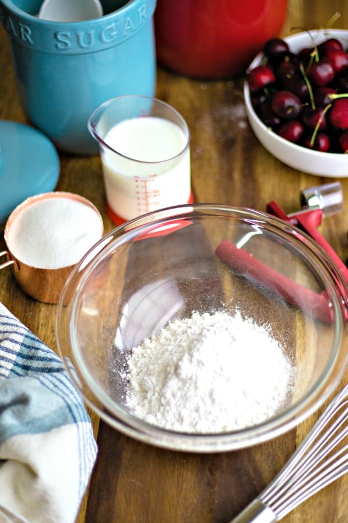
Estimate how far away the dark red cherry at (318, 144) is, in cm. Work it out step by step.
Opposite edges: (304, 142), (330, 143)
Physical span ~ 3.5 cm
Apparent span = sqrt((330 - 304)**2 + (143 - 142)**2) = 26 px
Focal length ~ 630 px
Depth = focal length * physical span / apparent span = 630 * 3.5 / 26 = 84.8 cm
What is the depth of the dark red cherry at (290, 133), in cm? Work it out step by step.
Opposite edges: (282, 125), (301, 135)
Physical span ~ 3.0 cm
Apparent span = sqrt((301 - 282)**2 + (135 - 125)**2) = 21 px
Depth = focal length * physical span / apparent span = 630 * 3.0 / 21 = 90.0 cm
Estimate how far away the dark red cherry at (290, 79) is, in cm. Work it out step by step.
Opposite edges: (285, 61), (300, 98)
Physical span ~ 5.7 cm
Apparent span = sqrt((300 - 285)**2 + (98 - 61)**2) = 40 px
Depth = focal length * physical span / apparent span = 630 * 5.7 / 40 = 89.8 cm
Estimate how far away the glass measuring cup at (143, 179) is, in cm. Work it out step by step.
Opposite edges: (129, 95), (157, 210)
Physical span ~ 15.7 cm
Apparent span = sqrt((157 - 129)**2 + (210 - 95)**2) = 118 px
Depth = focal length * physical span / apparent span = 630 * 15.7 / 118 = 83.8 cm
